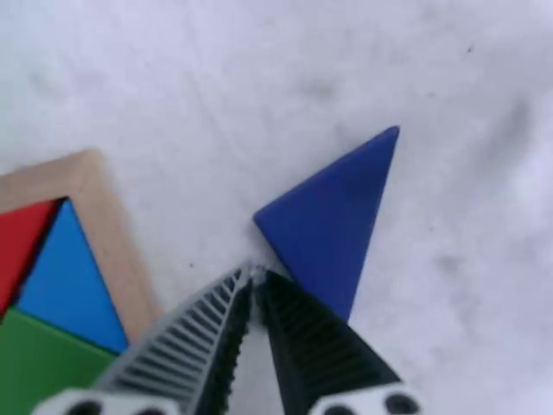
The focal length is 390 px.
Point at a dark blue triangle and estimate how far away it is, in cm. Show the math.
Location: (333, 216)
Opposite edges: (277, 198), (374, 224)
Span in pixels = √((374 - 277)² + (224 - 198)²) = 100 px
True span ≈ 2.9 cm
Distance = focal length · true span / span in pixels = 390 · 2.9 / 100 = 11.3 cm
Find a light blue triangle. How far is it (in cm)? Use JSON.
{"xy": [65, 280], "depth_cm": 10.5}
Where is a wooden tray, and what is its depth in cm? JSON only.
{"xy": [104, 224], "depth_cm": 10.4}
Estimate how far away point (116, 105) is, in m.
0.107
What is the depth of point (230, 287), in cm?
11.4
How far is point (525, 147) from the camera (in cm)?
11.4
